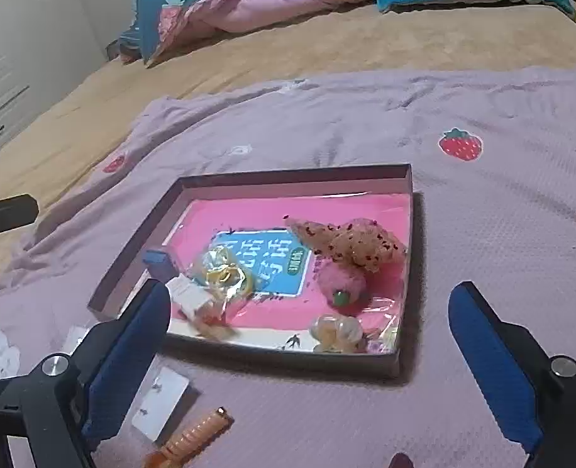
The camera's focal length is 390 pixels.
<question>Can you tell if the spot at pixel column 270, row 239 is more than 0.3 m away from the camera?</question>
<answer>Yes.</answer>
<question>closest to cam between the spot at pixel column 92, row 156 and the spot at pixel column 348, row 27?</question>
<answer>spot at pixel column 92, row 156</answer>
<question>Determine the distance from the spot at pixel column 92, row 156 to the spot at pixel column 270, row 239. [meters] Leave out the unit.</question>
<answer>0.580</answer>
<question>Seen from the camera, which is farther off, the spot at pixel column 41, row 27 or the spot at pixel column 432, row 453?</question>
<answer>spot at pixel column 41, row 27</answer>
